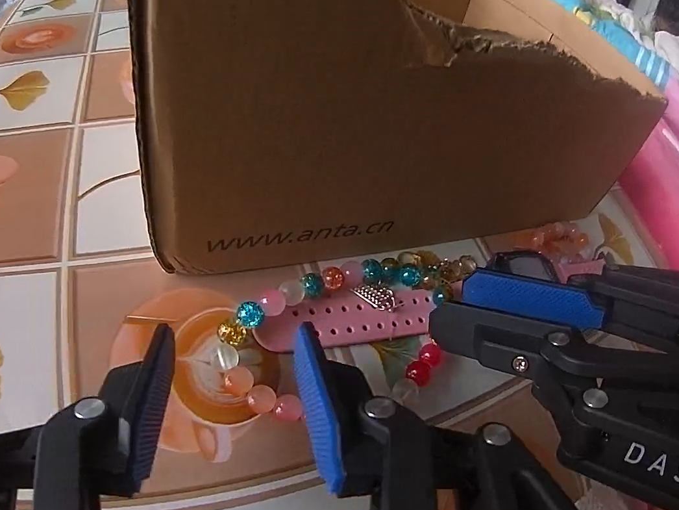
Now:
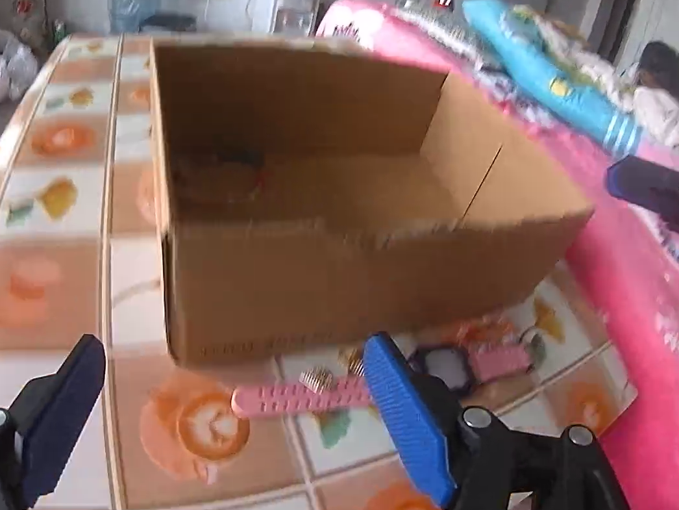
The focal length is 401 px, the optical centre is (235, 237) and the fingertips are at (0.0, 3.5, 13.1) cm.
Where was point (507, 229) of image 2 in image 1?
[605, 81]
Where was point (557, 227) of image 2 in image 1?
[641, 108]
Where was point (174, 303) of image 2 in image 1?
[153, 133]
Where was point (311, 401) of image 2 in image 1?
[369, 323]
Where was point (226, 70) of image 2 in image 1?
out of view
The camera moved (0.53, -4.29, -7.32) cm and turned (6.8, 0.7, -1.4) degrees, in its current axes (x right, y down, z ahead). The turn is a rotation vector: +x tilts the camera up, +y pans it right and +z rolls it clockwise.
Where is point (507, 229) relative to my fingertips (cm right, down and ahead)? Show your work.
Match in image 1: (605, 81)
Lens distortion: too large to triangulate
Depth by eye ~ 19.2 cm
Right of the camera ~ 15.6 cm
Down from the camera ~ -0.5 cm
From the fingertips = (right, down, depth) - fingertips = (15.6, -0.5, 19.2) - (0.0, 3.5, 13.1) = (15.6, -4.0, 6.1) cm
Between the fingers? no
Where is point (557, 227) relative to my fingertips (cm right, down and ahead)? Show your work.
Match in image 1: (641, 108)
Lens distortion: too large to triangulate
Depth by eye ~ 20.6 cm
Right of the camera ~ 21.8 cm
Down from the camera ~ -0.7 cm
From the fingertips = (right, down, depth) - fingertips = (21.8, -0.7, 20.6) - (0.0, 3.5, 13.1) = (21.8, -4.2, 7.5) cm
Between the fingers? no
